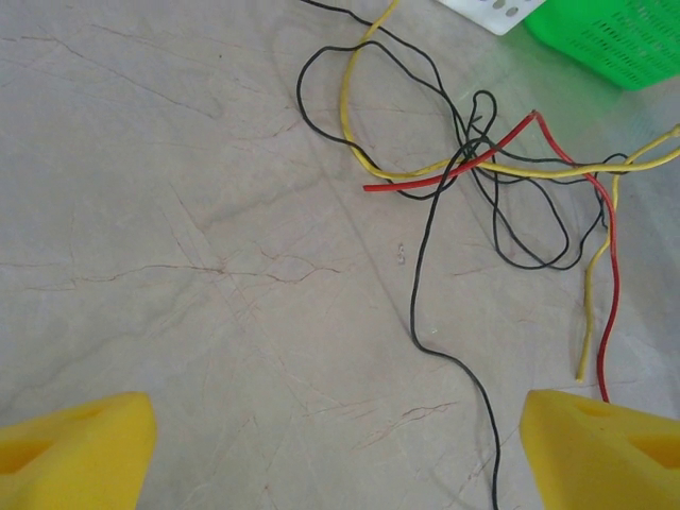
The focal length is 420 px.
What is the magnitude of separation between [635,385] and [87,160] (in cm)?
33.2

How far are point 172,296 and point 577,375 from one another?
0.228 m

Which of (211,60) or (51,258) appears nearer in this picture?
(51,258)

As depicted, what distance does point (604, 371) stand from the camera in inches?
10.13

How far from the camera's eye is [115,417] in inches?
3.11

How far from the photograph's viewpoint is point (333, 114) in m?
0.210

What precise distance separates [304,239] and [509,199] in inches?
6.15

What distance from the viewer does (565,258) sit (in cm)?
27.8

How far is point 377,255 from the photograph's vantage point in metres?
0.194

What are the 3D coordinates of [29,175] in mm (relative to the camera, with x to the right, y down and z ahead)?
(-97, -26, 131)

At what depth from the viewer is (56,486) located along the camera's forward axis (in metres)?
0.063

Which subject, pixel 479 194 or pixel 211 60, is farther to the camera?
pixel 479 194

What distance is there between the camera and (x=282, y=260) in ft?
0.550

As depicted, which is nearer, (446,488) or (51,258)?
(51,258)

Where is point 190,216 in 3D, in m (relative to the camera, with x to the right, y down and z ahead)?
(-0.053, -0.015, 0.154)

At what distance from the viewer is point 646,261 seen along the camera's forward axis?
341 millimetres
